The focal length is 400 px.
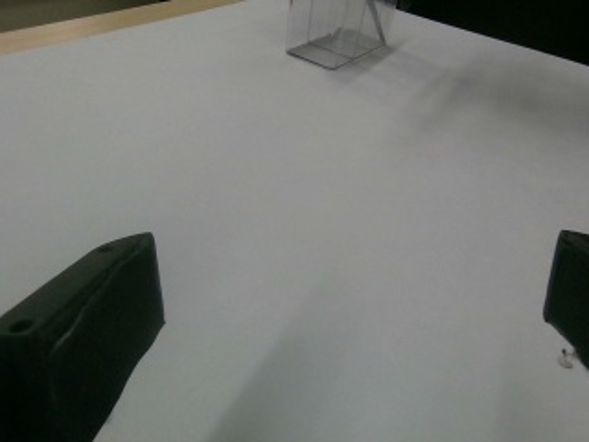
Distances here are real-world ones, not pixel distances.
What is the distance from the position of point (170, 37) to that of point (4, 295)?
0.308m

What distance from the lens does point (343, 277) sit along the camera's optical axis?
19.9 centimetres

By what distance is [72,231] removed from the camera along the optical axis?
0.202 meters

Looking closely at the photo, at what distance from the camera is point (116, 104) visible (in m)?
0.296

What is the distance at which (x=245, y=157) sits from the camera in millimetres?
265

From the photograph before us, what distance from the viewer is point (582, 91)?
0.426m

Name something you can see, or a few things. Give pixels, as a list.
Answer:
- clear box (339, 32)

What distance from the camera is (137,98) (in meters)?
0.305

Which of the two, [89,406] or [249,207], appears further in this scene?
[249,207]

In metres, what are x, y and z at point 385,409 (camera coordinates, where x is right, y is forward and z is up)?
(0.035, 0.153, -0.073)

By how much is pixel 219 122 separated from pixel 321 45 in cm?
15.1

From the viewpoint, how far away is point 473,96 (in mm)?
382

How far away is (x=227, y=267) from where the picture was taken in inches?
7.68

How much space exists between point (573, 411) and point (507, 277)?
0.234ft

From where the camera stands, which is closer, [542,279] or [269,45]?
[542,279]

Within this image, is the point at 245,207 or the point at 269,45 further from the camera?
the point at 269,45

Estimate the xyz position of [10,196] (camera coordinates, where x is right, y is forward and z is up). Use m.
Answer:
(-0.148, 0.214, 0.013)

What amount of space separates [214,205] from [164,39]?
248 millimetres
